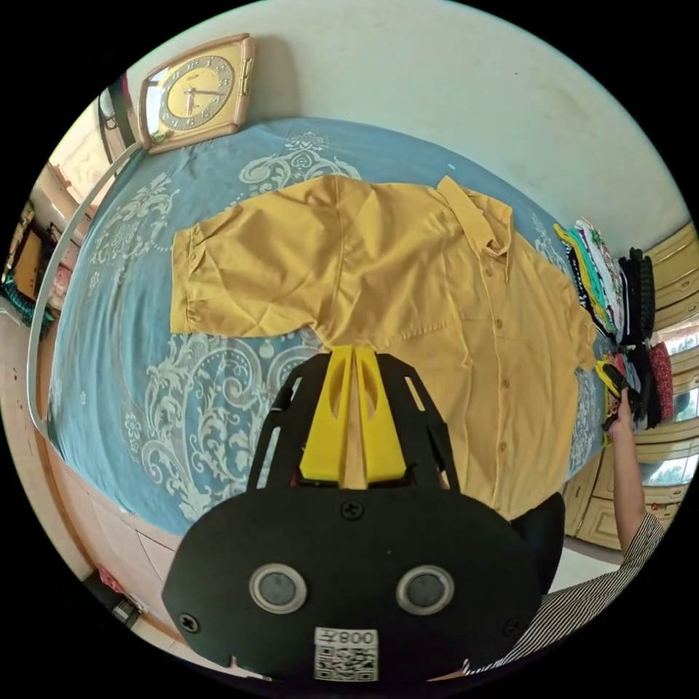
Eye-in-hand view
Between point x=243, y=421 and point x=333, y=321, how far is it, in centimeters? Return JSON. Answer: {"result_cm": 18.4}
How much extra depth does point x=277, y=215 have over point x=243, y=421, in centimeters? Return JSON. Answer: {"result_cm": 4.6}
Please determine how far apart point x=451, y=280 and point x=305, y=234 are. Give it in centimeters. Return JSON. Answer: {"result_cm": 26.2}
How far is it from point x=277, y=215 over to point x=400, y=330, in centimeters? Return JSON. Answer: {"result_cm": 28.6}
